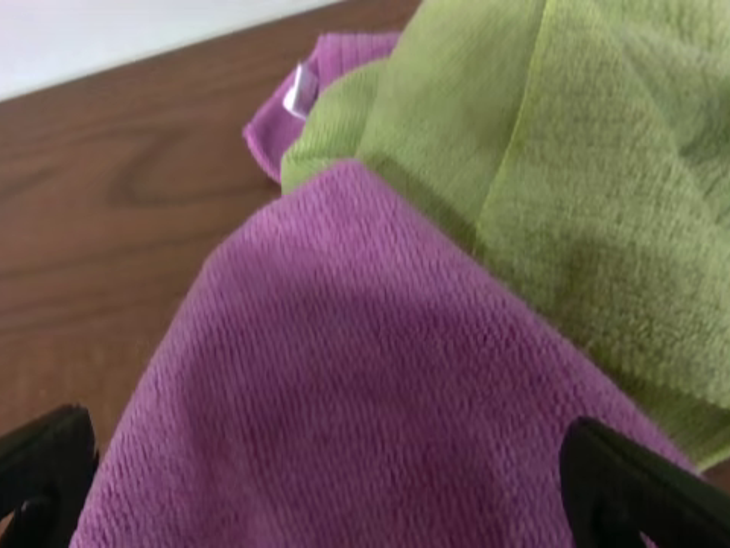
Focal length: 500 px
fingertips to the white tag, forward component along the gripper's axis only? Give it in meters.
0.176 m
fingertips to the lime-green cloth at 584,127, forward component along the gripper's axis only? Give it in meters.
0.070 m
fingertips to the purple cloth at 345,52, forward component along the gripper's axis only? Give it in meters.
0.184 m
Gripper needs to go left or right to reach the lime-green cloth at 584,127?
Right
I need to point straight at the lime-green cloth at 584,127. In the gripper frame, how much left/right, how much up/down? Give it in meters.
Right by 0.072 m and up by 0.051 m
